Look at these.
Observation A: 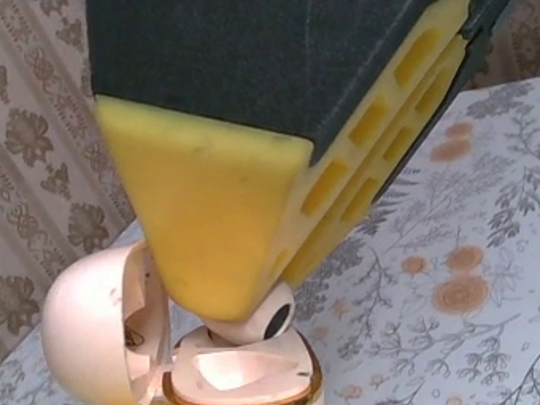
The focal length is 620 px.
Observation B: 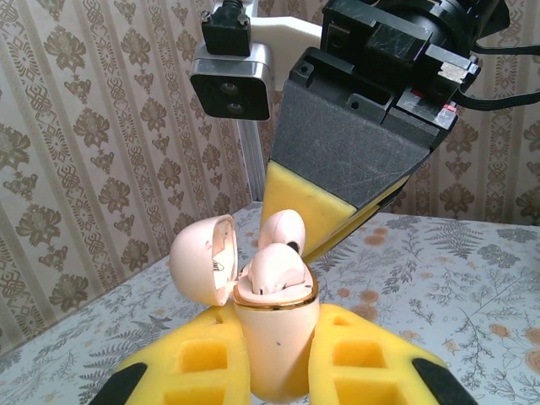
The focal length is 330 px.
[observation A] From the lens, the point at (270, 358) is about 0.085 m away.
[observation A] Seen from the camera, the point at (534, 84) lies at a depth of 0.668 m.
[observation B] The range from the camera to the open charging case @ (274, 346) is 0.074 m.
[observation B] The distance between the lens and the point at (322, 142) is 0.118 m.
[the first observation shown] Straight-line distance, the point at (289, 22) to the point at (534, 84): 0.658 m.
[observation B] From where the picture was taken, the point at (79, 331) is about 0.522 m away.
